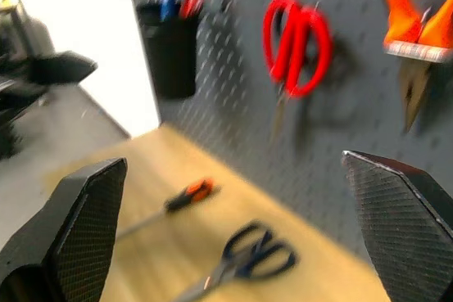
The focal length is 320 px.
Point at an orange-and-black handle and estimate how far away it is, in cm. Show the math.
Pixel: (200, 190)
Endpoints: (164, 208), (213, 183)
Size in pixels = √((213 − 164)² + (208 − 183)²) = 55 px
True size ≈ 8.8 cm
Distance from the camera = focal length × true size / size in pixels = 320 × 8.8 / 55 = 51.2 cm
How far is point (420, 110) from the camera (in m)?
0.243
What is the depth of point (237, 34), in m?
0.390
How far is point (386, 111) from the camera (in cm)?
26.8
